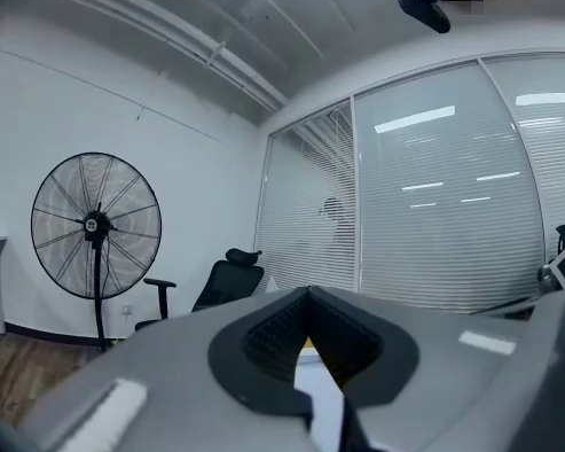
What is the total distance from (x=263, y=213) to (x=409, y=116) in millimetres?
1603

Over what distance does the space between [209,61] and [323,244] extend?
204.3cm

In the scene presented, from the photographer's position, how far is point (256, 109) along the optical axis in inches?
83.28

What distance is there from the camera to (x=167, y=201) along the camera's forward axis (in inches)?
56.06

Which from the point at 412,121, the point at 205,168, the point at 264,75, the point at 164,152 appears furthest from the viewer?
the point at 264,75

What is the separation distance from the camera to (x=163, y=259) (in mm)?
1386

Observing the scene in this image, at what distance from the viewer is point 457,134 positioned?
2.034ft

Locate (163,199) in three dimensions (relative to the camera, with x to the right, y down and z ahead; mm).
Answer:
(-1070, -212, 1399)

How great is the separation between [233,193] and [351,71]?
1.783 meters

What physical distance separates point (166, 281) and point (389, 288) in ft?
4.918

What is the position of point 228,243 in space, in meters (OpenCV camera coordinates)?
(-0.561, 0.189, 1.794)

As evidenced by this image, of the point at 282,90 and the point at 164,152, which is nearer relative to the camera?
the point at 164,152

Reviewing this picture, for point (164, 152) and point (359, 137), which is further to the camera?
point (164, 152)

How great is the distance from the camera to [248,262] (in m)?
1.486

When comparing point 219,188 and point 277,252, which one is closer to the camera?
point 277,252

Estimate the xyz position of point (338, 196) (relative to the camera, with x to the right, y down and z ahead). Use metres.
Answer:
(0.412, -0.213, 1.204)

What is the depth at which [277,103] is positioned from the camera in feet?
6.112

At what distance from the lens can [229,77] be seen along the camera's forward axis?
4.694 ft

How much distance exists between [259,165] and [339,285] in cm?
158.5

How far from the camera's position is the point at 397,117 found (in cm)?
90.5

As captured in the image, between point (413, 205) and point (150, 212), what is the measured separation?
156.2 centimetres

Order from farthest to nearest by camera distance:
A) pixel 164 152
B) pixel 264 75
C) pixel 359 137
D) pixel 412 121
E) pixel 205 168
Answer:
pixel 264 75 → pixel 205 168 → pixel 164 152 → pixel 359 137 → pixel 412 121

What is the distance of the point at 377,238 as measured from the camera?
3.193ft
